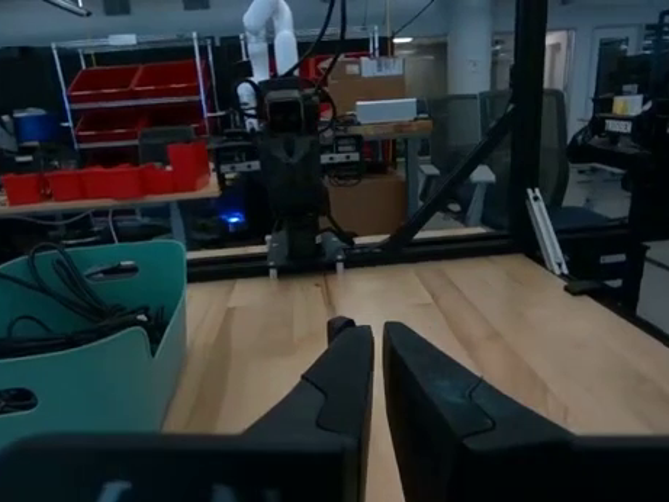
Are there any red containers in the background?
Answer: Yes, several.
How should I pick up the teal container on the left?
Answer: Hold it by its sides or handle openings and keep it level so the black cables stay inside.
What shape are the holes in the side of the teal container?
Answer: Rounded, elongated slots
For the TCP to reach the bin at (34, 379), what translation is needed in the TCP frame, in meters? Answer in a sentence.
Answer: Travel 0.200 m to the left, 0.108 m down and 0.148 m forward.
